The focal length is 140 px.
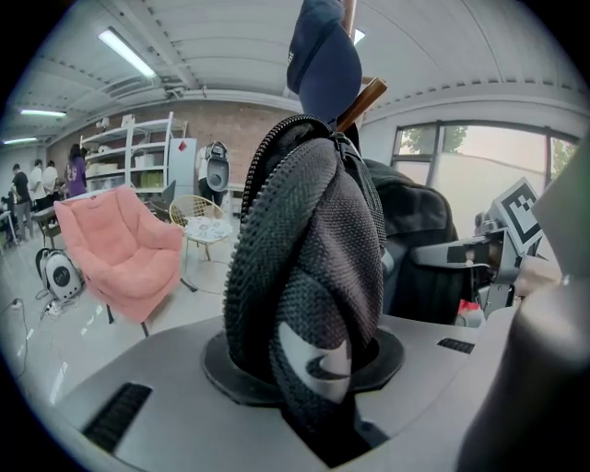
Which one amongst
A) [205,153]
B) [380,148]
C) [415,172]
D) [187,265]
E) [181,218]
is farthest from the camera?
[380,148]

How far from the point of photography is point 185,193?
204.1cm

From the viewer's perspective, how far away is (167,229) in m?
0.741

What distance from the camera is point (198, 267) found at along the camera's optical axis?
4.288 feet

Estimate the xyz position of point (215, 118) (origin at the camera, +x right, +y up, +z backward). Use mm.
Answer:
(-1659, 2376, -2080)

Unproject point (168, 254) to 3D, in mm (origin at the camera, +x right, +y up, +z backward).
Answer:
(-849, -127, -720)

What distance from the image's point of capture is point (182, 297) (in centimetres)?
91.3

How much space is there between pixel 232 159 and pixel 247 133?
0.618 m

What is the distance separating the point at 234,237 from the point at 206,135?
7.264 feet

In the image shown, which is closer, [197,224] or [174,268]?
[174,268]

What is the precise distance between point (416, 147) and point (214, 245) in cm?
379.1

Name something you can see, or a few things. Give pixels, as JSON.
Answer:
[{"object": "thick mesh shoulder strap", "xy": [309, 277]}]

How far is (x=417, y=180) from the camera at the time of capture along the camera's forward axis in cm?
197.3

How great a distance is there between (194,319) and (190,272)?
1.963ft

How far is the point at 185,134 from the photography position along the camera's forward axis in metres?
2.011

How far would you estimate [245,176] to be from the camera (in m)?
2.702

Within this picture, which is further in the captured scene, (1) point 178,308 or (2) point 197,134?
(2) point 197,134

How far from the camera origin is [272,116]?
2.379 m
